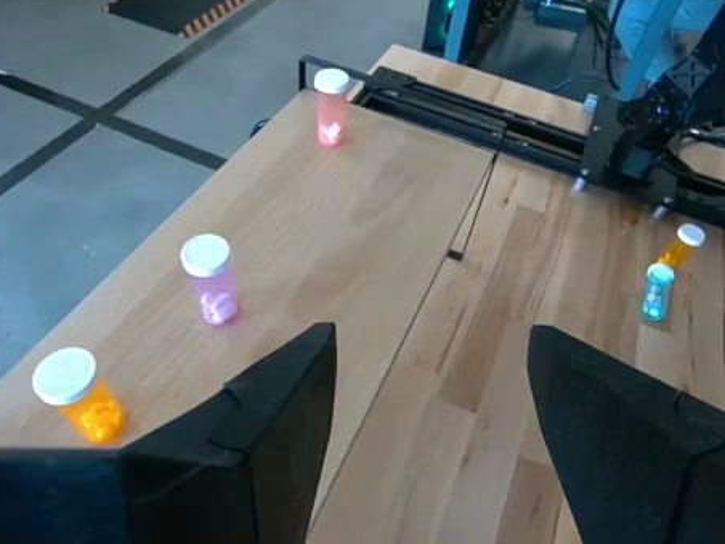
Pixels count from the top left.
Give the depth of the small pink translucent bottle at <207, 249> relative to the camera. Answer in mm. 293 millimetres.
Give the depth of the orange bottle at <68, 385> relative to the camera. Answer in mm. 234 millimetres.
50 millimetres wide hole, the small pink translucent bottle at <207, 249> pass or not Yes.
